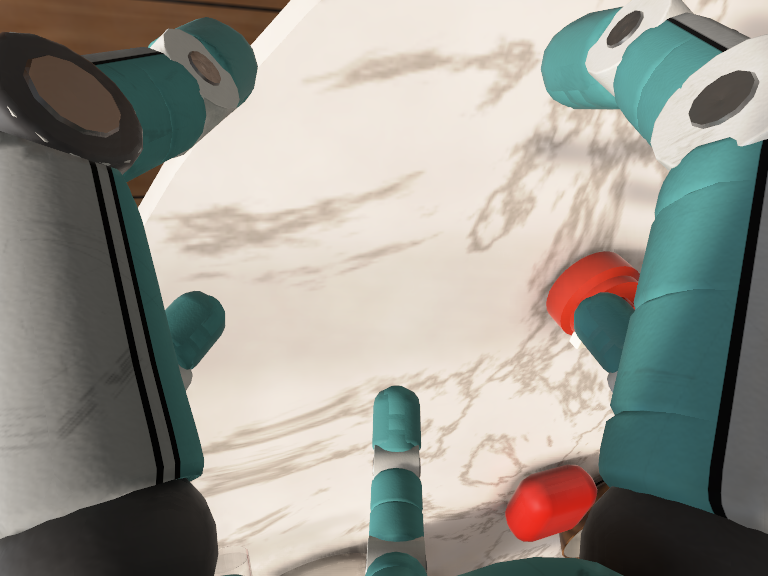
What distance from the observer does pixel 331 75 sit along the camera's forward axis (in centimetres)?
28.6

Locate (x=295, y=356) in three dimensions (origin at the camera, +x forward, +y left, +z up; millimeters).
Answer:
(426, 79, -61)

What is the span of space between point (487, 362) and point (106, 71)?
502mm

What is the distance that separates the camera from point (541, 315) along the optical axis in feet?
1.662

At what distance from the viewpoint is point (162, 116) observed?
2.76 inches

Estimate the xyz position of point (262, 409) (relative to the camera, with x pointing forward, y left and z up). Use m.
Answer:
(0.456, 0.116, -0.116)

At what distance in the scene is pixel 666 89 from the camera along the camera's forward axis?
0.065 meters

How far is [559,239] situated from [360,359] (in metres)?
0.217

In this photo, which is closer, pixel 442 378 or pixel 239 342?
pixel 239 342

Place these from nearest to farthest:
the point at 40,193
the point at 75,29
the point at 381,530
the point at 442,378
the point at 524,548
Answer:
the point at 40,193, the point at 381,530, the point at 442,378, the point at 75,29, the point at 524,548

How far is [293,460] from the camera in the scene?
20.75 inches

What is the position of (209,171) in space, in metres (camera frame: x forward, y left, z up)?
(0.298, 0.109, 0.073)

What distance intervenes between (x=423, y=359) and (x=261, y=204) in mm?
243

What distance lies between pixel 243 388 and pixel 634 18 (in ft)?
1.350

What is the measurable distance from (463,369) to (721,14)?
1.221ft

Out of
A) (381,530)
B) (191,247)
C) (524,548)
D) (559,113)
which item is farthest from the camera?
(524,548)

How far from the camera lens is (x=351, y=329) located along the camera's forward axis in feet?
1.401

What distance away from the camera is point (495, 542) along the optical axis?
3.035ft

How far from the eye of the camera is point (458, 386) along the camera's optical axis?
21.29 inches

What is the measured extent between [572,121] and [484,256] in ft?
0.419

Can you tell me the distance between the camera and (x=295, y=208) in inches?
13.12

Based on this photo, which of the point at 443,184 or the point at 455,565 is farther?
the point at 455,565

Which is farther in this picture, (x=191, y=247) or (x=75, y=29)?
(x=75, y=29)
